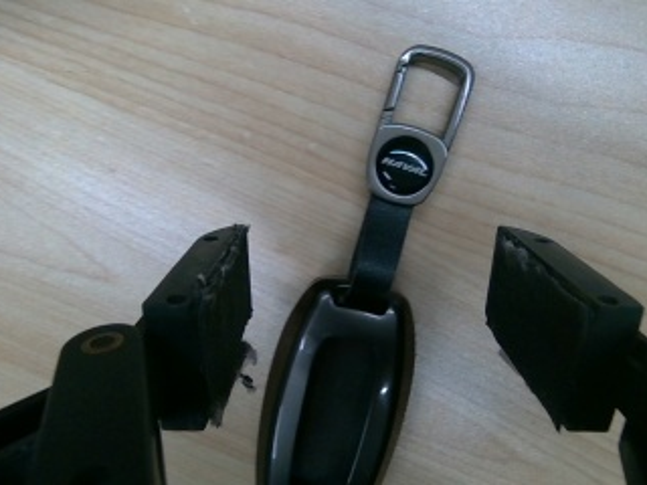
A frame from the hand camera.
> closest to cam between point 182,370 and the dark key fob seen at 336,399?
Point 182,370.
> From this vantage point, how far off is point 585,427? Roughly is fine. Spell it out.
Seven centimetres.
> How much larger is the depth of point 435,409 than that of point 615,326? Roughly is fine. Spell it out.
Seven centimetres.
> ok so point 336,95 and point 645,391, which one is further away from the camera in this shot
Point 336,95.
> What's the distance to point 423,126 from the camera position? Roughly is fine. Spell it out.
Twelve centimetres.
> Could you tell me how far apart point 645,391 and the dark key fob seen at 336,399 really are? Roughly is fine. Spell it out.
Eight centimetres.
> distance from point 182,370 to point 585,427? Roughly is fine. Spell it out.
Seven centimetres.
